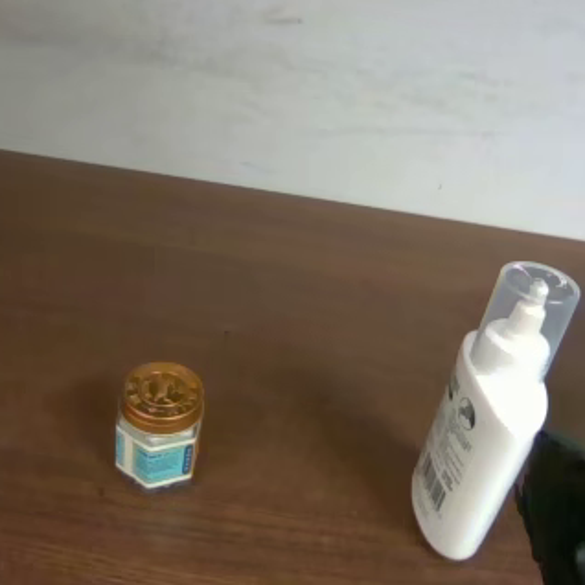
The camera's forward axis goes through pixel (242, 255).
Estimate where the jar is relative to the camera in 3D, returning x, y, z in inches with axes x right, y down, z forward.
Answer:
(-1.4, 2.6, 10.9)
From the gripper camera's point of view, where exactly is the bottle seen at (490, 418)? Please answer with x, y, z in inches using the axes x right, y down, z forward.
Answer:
(3.8, 2.5, 9.1)
